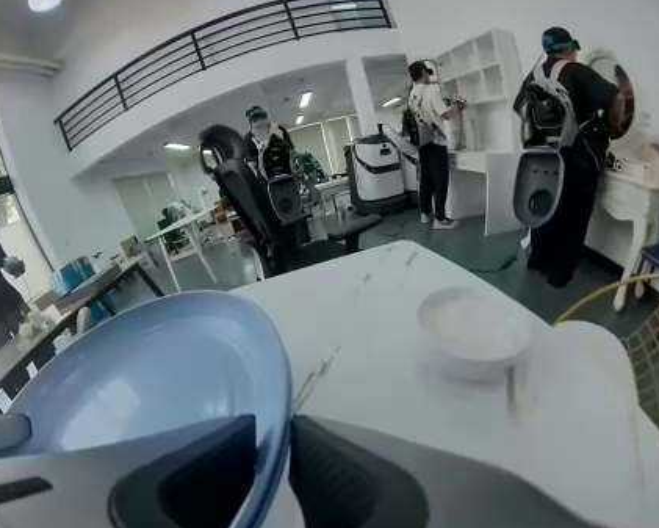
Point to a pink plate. The camera can't see the pink plate from here.
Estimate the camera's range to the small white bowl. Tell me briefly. Looks like 0.6 feet.
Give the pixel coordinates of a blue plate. [133, 378]
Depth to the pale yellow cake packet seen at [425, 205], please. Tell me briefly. No pale yellow cake packet in view, so I can't say.
